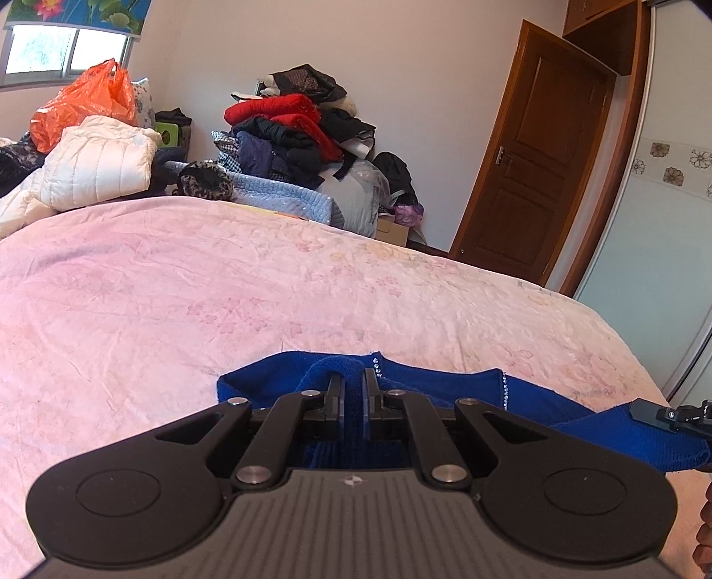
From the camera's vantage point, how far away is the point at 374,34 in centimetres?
175.7

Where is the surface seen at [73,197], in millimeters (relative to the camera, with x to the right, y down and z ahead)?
(-569, -199, 484)

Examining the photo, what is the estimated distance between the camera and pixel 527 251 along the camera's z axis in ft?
7.450

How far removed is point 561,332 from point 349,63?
214.5cm

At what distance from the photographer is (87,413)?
19.3 cm

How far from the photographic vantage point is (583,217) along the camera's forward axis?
1.981 metres

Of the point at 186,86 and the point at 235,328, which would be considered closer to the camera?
the point at 235,328

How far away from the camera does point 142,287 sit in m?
0.355

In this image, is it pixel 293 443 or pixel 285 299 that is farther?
pixel 285 299

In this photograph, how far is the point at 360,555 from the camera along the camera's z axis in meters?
0.039

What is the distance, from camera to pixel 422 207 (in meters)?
2.093

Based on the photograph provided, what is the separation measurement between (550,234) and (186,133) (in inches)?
114.27

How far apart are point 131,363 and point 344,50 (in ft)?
7.681

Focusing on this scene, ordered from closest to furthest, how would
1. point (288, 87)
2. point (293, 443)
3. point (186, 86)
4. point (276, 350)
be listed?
point (293, 443) → point (276, 350) → point (288, 87) → point (186, 86)

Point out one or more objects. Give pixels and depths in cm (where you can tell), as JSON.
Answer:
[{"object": "wooden door", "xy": [534, 151], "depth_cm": 194.5}, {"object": "sliding wardrobe", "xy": [659, 222]}, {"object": "blue knit sweater", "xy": [450, 385], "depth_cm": 35.8}, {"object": "pink bedspread", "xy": [223, 294], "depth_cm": 39.4}, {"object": "orange plastic bag", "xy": [85, 102]}]

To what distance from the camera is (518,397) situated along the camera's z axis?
36.0cm

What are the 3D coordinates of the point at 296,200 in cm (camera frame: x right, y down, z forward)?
(-15.1, -26.3, 90.1)

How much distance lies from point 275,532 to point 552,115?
8.631 ft
